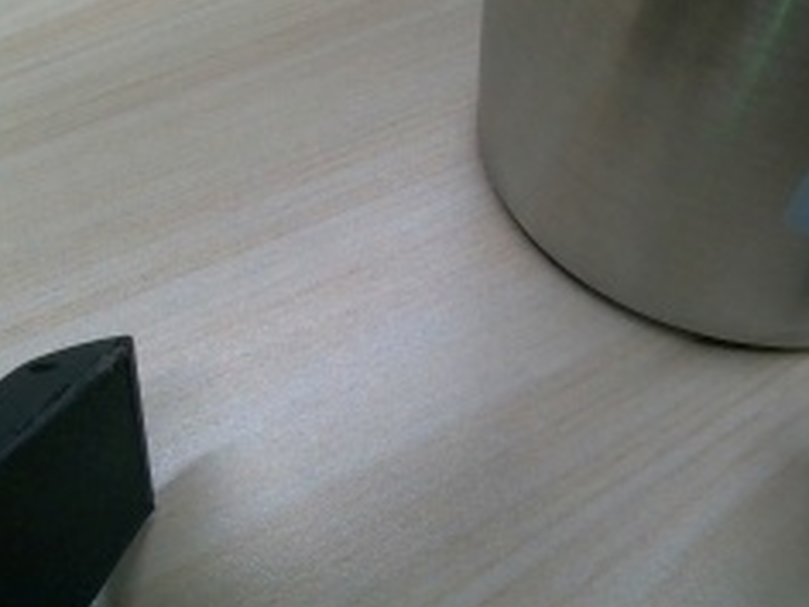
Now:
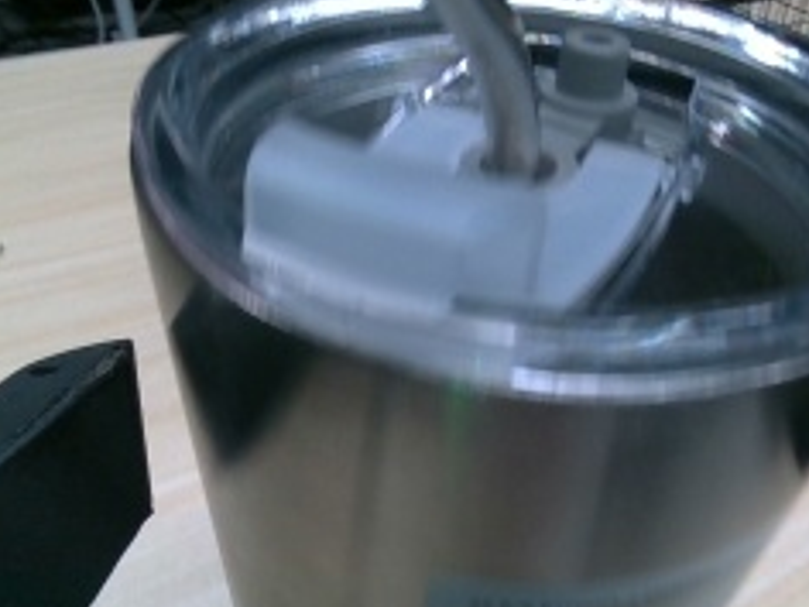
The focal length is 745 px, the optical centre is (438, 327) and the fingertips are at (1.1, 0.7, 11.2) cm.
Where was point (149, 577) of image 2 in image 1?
[267, 23]
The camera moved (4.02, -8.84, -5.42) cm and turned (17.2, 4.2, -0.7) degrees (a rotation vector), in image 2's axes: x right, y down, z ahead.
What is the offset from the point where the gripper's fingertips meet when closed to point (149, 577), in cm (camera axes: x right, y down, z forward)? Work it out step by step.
Match in image 1: (267, 23)
Lens distortion: small
Without the rotation = (267, 23) rotated by (-17.2, -4.2, 0.7) degrees = (225, 256)
Shift in y = 256 - 577 = -321 px
Pixels from centre = 256 - 327 = -71 px
Depth = (focal length * move down - pixels from centre * move ahead) / shift = (745 * (-8.84) - (-71) * (-5.42)) / (-321) = (-6585.8 - 384.82) / (-321) = -6970.62 / (-321) = 21.7 cm
Right of the camera = (x - centre x) * depth / focal length = (149 - 438) * 21.7 / 745 = -8.4 cm
Down from the camera = (y - centre y) * depth / focal length = (577 - 327) * 21.7 / 745 = 7.3 cm
Offset = (right, down, depth) - fingertips = (-8.4, 7.3, 21.7) - (1.1, 0.7, 11.2) = (-9.5, 6.6, 10.5) cm
Between the fingers? no
